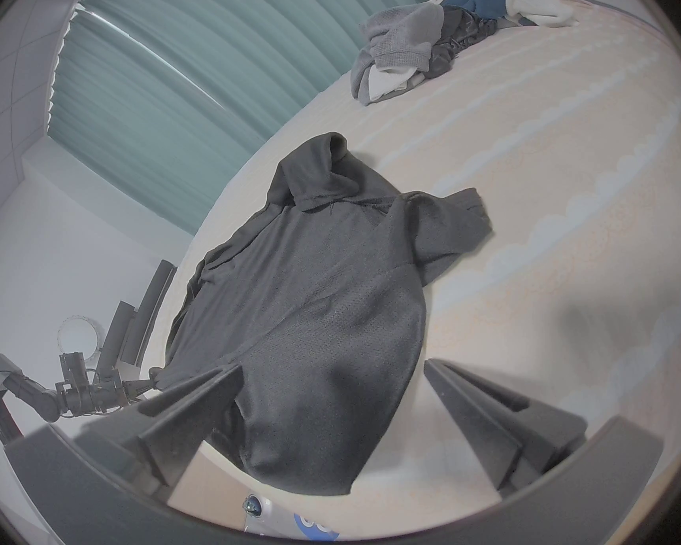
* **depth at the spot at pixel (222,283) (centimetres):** 31
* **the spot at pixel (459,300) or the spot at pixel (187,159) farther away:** spot at pixel (187,159)
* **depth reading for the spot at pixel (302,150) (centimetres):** 18
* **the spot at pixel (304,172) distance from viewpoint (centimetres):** 18
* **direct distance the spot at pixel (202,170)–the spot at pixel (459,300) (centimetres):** 220
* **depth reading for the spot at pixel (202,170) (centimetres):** 154
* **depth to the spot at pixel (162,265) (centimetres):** 186
